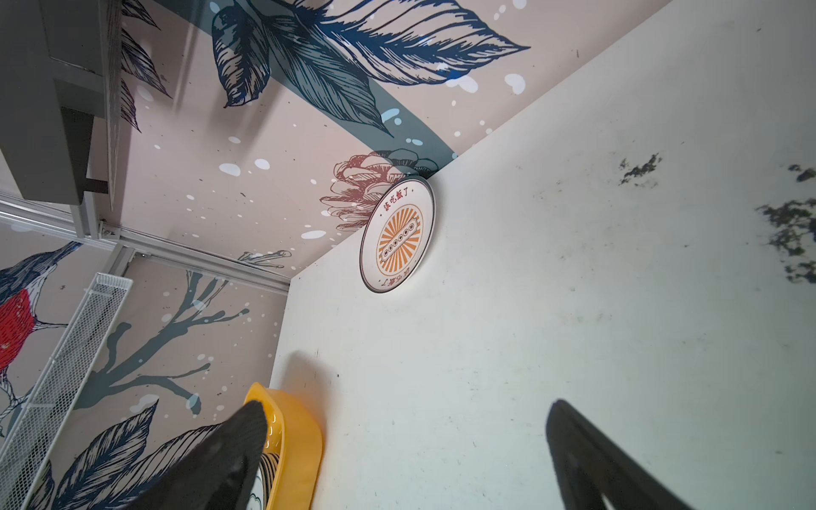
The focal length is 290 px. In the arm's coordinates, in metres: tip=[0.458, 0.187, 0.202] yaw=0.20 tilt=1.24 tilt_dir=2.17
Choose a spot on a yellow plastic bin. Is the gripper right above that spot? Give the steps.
Yellow plastic bin: at (293, 436)
Going straight down, the gripper lands at: (606, 432)
Offset right in the image ≈ -0.377 m
Offset up in the image ≈ 0.011 m
Image right, in the arm's axes = (cos(yaw), sin(yaw)) = (cos(0.20), sin(0.20)) = (0.980, 0.199)
Image up, in the arm's axes = (-sin(yaw), cos(yaw)) = (-0.199, 0.980)
Move = offset right * image right + offset up * image up = -0.377 * (0.980, 0.199) + 0.011 * (-0.199, 0.980) = (-0.372, -0.064) m
New position = tip + move = (0.458, 0.187) + (-0.372, -0.064) = (0.086, 0.123) m
Distance to move = sqrt((-0.372)^2 + (-0.064)^2) = 0.377 m
Lined up (within 0.02 m)? 0.377 >= 0.02, so no
